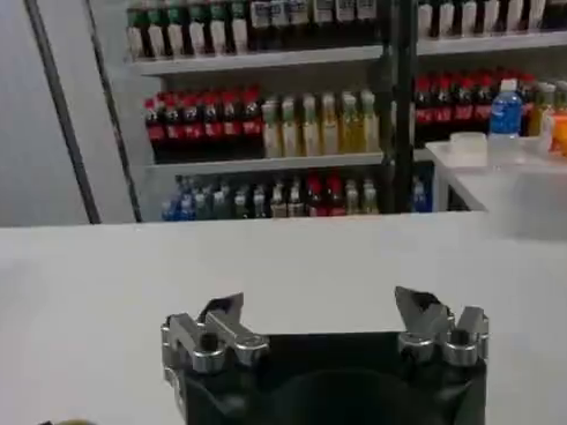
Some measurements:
- Figure out whether the spot at pixel (505, 359) or the spot at pixel (389, 229) is nearer the camera.
- The spot at pixel (505, 359)
- In this picture, how far from the camera is the spot at pixel (347, 20)?
- 50.4 inches
- Please report the distance between the lens and the spot at pixel (334, 250).
- 23.2 inches
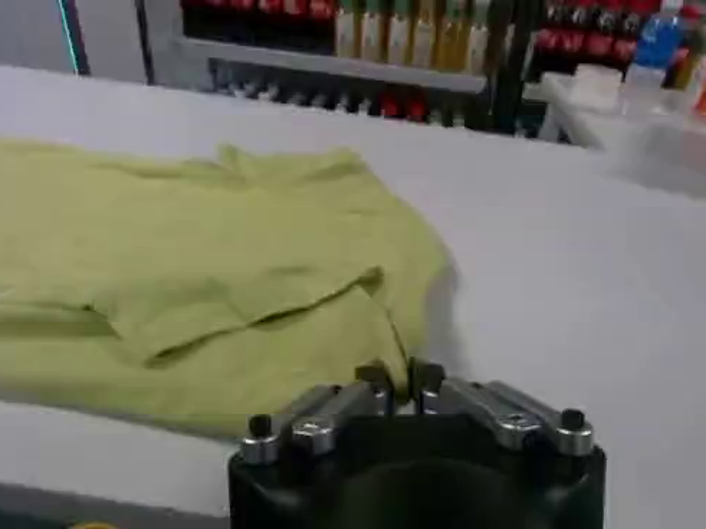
- Figure out whether the spot at pixel (236, 130) or the spot at pixel (272, 308) is nearer the camera.
- The spot at pixel (272, 308)
- In this picture, how far from the camera is the spot at pixel (580, 155)?
- 25.4 inches
- Please report the distance between the lens and the spot at pixel (227, 332).
- 11.9 inches
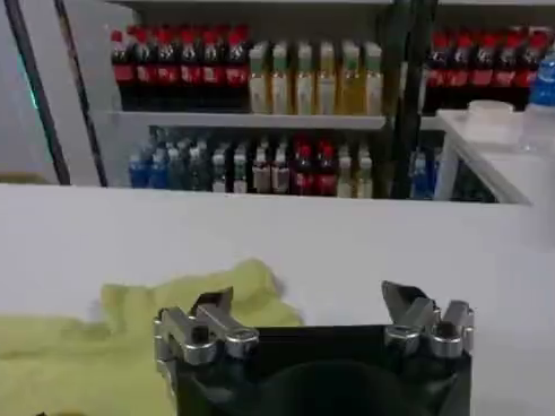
- Figure out whether the spot at pixel (513, 179) or the spot at pixel (6, 89) is nearer the camera.
- The spot at pixel (513, 179)
- In this picture, how far from the camera is the spot at pixel (48, 135)?
- 76.6 inches
- Please report the distance between the lens and the spot at pixel (306, 113).
- 47.2 inches
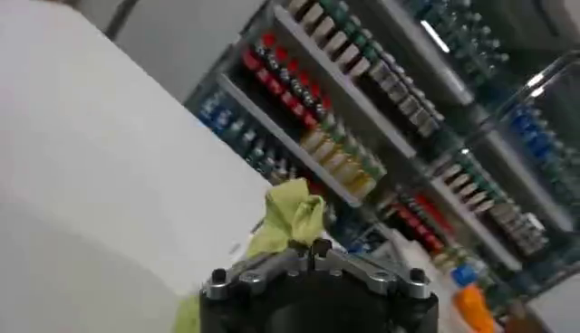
- Figure out whether the spot at pixel (510, 148) or the spot at pixel (57, 291) is nearer the camera.
- The spot at pixel (57, 291)
- In this picture, how far from the camera is the spot at pixel (535, 123)?
- 56.2 inches
- Please report the distance between the lens and the spot at pixel (189, 315).
- 11.2 inches
